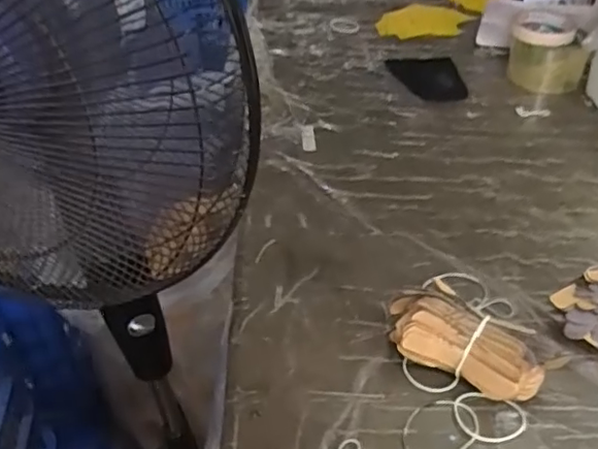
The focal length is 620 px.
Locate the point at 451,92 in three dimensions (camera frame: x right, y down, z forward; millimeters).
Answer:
(208, -178, 844)

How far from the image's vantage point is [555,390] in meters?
0.459

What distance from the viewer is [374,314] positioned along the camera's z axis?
52.4cm

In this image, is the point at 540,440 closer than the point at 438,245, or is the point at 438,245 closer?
the point at 540,440

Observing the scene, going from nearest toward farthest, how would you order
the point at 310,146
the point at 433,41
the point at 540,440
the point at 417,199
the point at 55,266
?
the point at 540,440 → the point at 55,266 → the point at 417,199 → the point at 310,146 → the point at 433,41

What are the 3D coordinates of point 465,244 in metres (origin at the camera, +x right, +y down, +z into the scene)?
(0.164, 0.019, 0.598)

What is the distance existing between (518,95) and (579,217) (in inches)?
10.37

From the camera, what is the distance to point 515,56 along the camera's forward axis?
87.6 centimetres

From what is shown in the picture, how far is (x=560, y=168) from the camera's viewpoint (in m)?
0.704

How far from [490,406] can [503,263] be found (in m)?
0.169

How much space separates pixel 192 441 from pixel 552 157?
25.26 inches

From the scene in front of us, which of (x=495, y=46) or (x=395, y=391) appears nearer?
(x=395, y=391)

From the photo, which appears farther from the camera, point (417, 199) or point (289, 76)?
point (289, 76)

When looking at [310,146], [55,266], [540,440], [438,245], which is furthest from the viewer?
[310,146]

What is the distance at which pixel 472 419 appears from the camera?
0.442m

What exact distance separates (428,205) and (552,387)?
24.5 cm

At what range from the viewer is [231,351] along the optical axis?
497 mm

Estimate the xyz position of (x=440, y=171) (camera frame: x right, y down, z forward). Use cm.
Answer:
(16.0, -5.9, 69.4)

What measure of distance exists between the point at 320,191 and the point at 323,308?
6.76 inches

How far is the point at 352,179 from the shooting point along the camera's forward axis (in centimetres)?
69.0

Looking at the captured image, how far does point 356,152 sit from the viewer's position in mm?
725

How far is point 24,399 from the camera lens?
0.856 meters

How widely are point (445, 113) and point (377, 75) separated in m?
0.124
